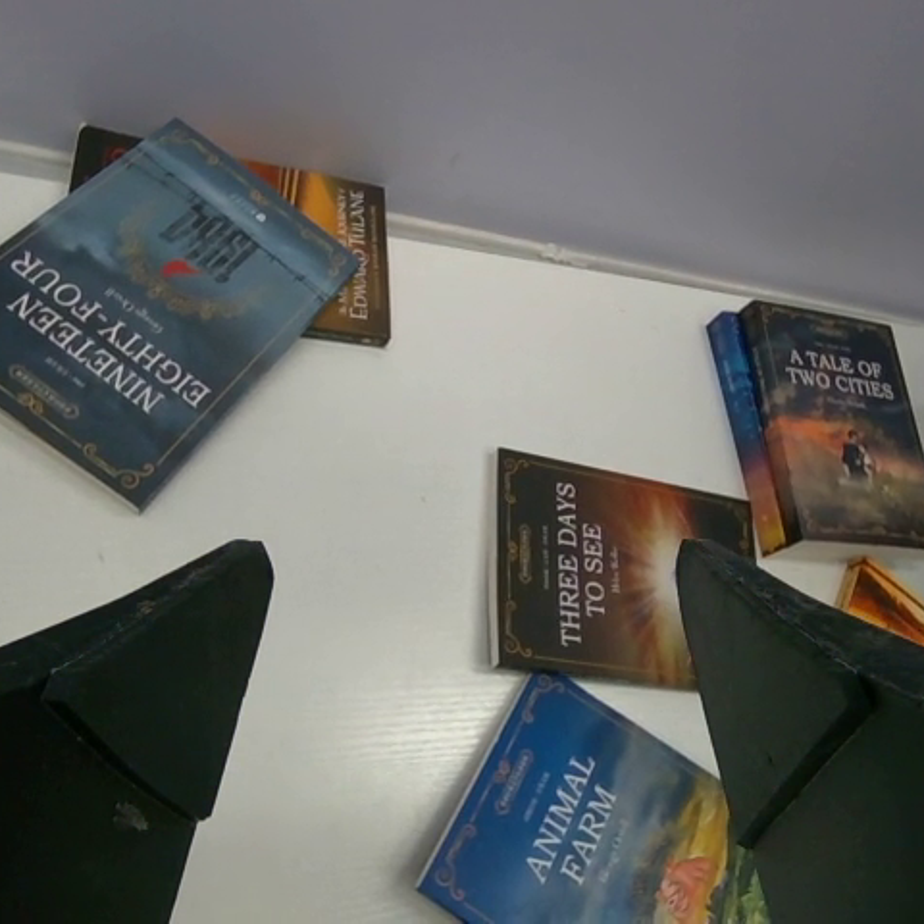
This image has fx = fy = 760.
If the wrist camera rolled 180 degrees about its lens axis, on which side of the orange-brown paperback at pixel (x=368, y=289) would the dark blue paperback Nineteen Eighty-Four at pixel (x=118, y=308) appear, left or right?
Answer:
Right
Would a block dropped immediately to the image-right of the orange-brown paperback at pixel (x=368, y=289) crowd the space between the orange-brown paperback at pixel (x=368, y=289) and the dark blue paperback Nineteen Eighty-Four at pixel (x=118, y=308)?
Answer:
No
